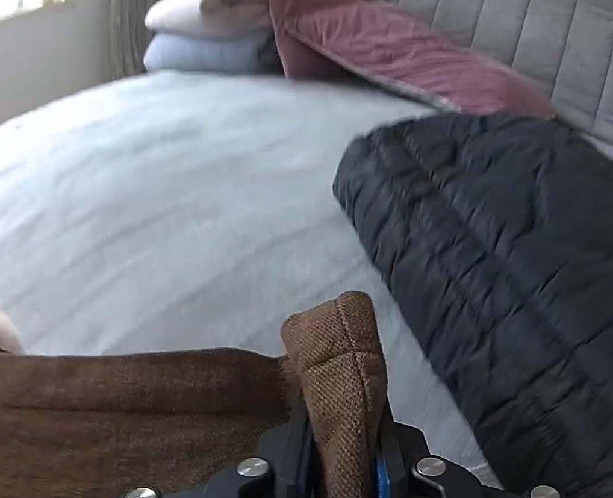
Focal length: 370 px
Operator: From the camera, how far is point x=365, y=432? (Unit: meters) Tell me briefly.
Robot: Point x=365, y=432 sits 0.086 meters from the camera.
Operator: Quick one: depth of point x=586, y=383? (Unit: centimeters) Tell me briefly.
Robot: Measured from the camera, point x=586, y=383 is 11.6 centimeters away.
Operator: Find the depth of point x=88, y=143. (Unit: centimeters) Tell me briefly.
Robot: The camera sees point x=88, y=143 at a depth of 49.9 centimeters.
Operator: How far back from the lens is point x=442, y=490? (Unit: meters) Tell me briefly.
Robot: Point x=442, y=490 has a depth from the camera of 0.060 meters.
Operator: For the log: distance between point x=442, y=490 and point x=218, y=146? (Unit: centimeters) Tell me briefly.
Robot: The vector from point x=442, y=490 to point x=218, y=146 has a length of 47.0 centimeters.
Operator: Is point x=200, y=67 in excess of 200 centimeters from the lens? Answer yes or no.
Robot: no
